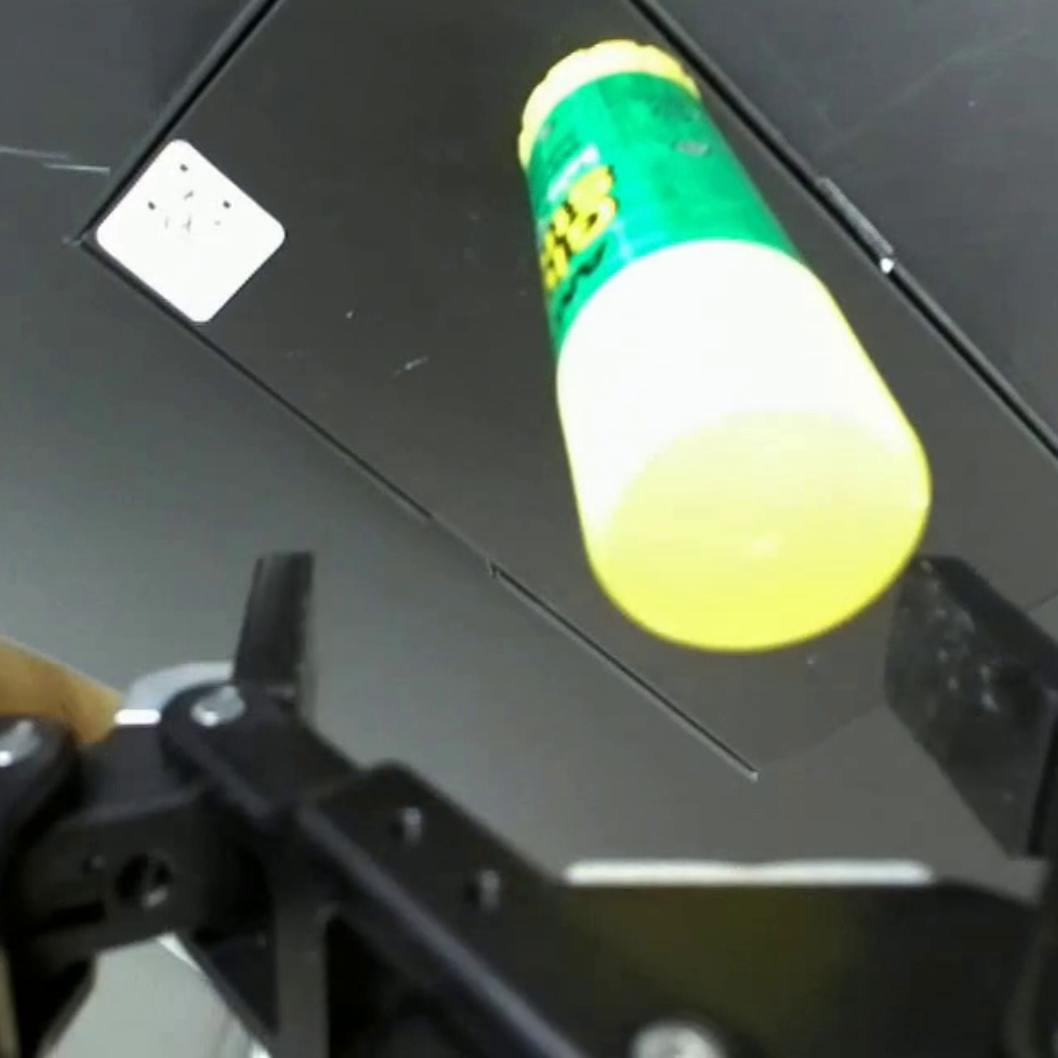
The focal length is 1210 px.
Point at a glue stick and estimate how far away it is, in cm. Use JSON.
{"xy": [705, 350], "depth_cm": 11.1}
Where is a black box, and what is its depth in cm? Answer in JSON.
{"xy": [416, 319], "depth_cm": 22.4}
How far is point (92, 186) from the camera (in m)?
0.293
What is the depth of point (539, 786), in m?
0.403
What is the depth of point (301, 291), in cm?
22.2
